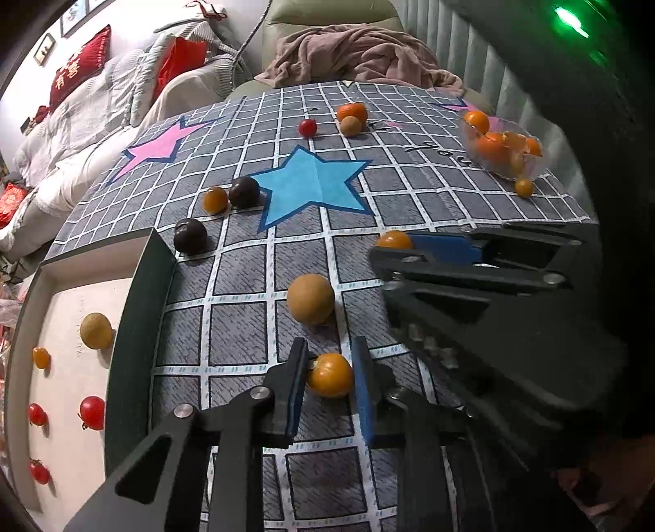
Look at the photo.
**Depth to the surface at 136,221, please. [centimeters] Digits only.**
19.7

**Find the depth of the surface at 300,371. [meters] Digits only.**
0.092

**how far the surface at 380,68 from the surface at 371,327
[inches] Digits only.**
35.5

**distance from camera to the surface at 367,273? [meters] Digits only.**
0.154

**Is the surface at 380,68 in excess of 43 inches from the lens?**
no

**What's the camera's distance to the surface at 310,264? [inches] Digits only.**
6.3

